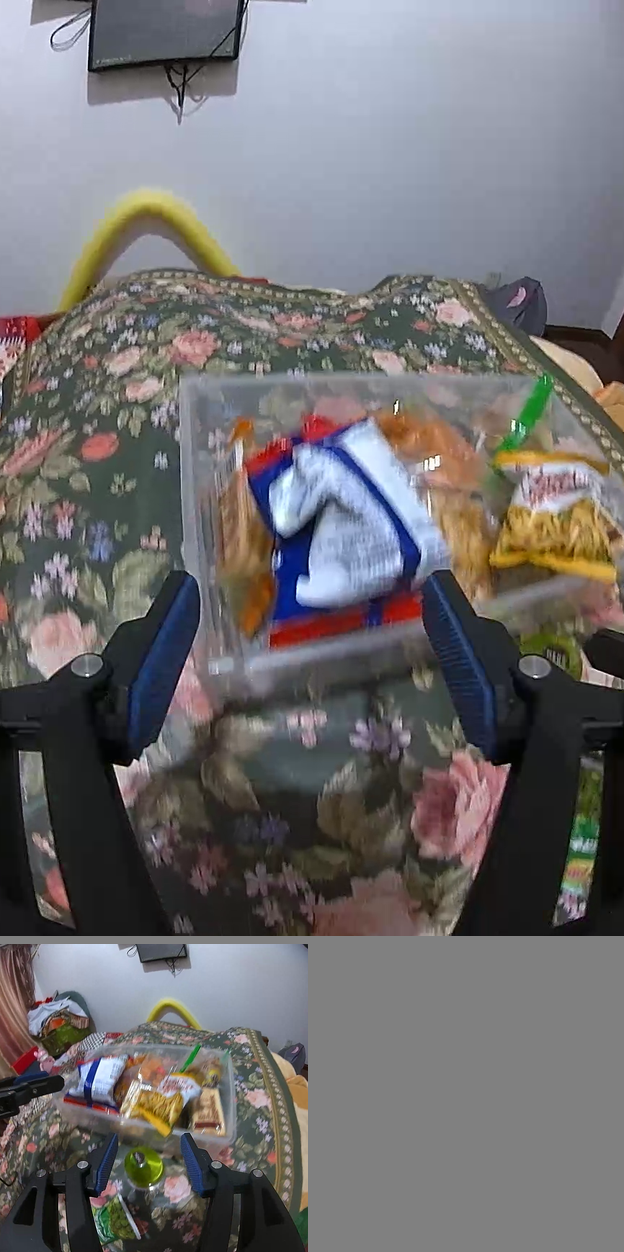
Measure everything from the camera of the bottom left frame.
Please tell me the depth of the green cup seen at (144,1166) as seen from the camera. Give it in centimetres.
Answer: Estimated at 14.6 cm.
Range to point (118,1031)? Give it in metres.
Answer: I'd say 1.481 m.
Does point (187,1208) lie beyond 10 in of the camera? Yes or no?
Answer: no
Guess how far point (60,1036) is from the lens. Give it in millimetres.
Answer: About 1160 mm.
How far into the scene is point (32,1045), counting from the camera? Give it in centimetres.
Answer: The camera is 118.8 cm from point (32,1045).
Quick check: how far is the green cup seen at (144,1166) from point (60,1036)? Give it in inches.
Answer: ~60.6 in
